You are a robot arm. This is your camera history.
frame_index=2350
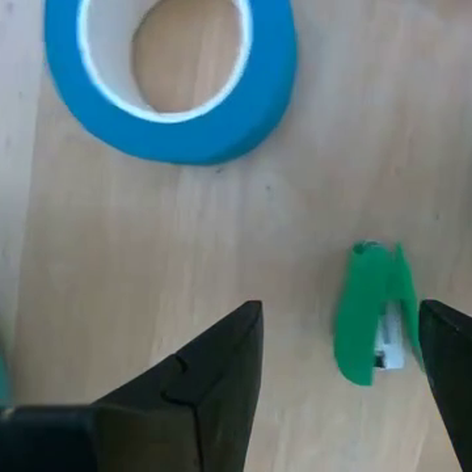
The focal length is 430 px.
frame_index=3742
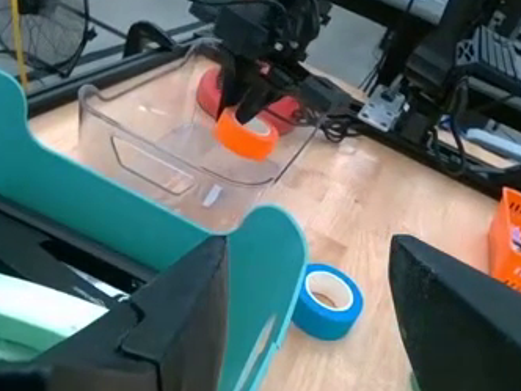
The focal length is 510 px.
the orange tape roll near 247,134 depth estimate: 0.499m.
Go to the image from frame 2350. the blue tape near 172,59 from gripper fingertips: 0.089m.
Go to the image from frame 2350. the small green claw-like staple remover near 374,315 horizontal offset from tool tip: Right by 0.010m.
